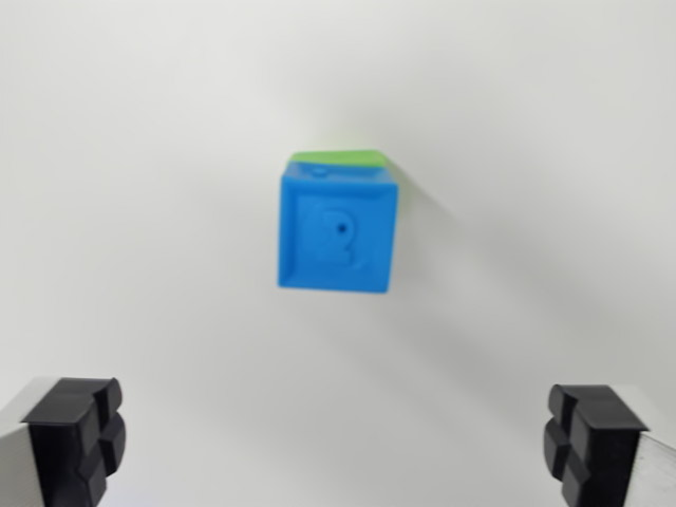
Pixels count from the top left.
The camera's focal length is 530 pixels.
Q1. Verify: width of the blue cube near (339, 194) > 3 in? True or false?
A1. false

